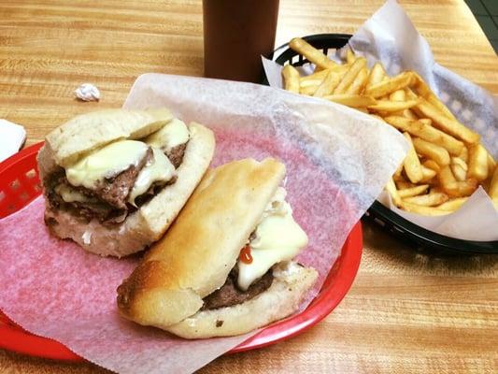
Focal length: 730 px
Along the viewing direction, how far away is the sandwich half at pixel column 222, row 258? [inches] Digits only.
16.0
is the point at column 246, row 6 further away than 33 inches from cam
no
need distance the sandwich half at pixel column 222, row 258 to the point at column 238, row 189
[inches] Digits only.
1.9
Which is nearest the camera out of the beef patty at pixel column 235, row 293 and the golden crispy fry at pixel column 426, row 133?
beef patty
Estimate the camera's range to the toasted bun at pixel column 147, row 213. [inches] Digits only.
17.1
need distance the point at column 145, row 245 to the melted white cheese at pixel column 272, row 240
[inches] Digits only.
3.1
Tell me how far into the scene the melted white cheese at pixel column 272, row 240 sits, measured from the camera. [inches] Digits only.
17.0
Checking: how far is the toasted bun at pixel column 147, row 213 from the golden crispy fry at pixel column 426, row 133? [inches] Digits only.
8.4
